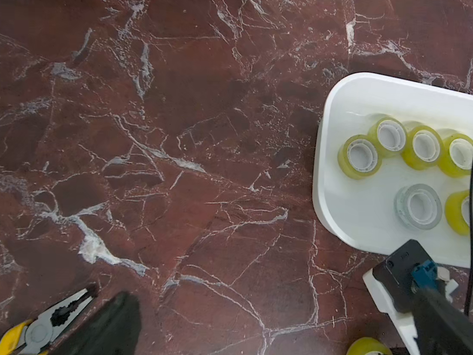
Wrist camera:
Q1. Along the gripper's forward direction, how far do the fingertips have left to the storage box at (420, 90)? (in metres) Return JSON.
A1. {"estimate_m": 0.235}

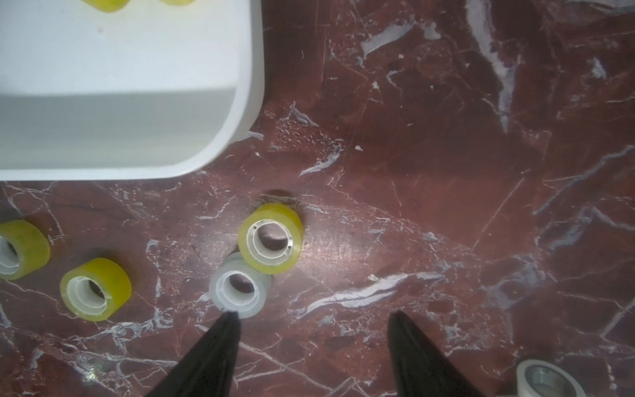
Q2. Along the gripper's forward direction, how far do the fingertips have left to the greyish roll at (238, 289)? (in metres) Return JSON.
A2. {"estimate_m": 0.080}

